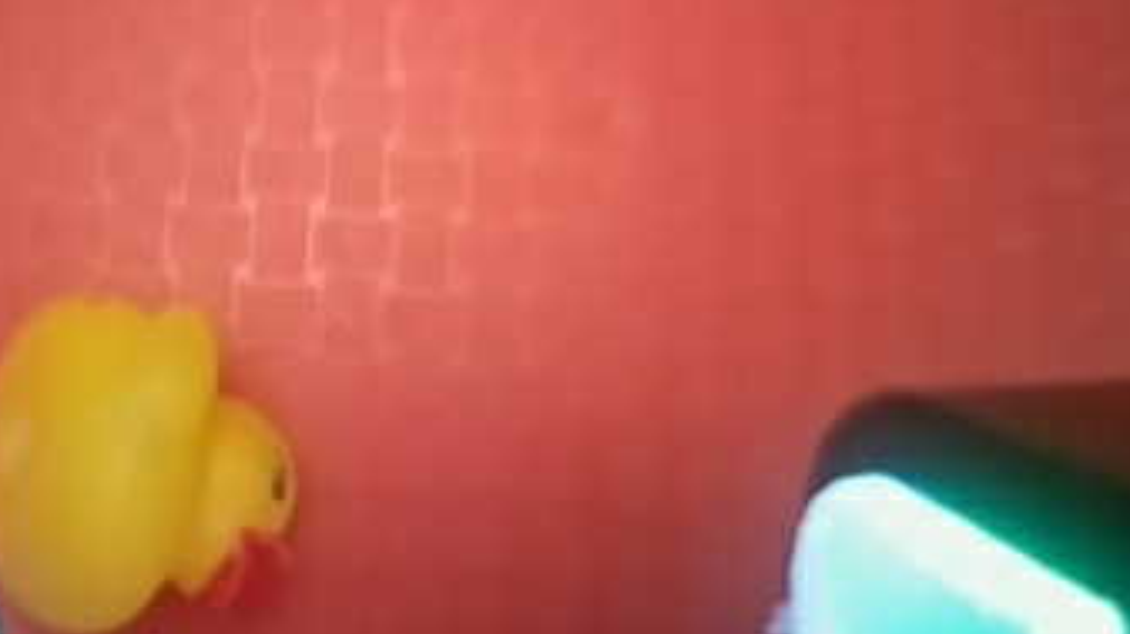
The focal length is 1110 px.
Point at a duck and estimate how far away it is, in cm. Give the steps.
Pixel: (135, 484)
Opposite edges: (89, 298), (159, 596)
Span in pixels = √((159 − 89)² + (596 − 298)²) = 306 px
Real span ≈ 2.8 cm
Distance from the camera = focal length × real span ÷ span in pixels = 1110 × 2.8 ÷ 306 = 10.2 cm
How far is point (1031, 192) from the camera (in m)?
0.133
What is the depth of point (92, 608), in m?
0.098
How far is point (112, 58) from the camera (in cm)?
12.7
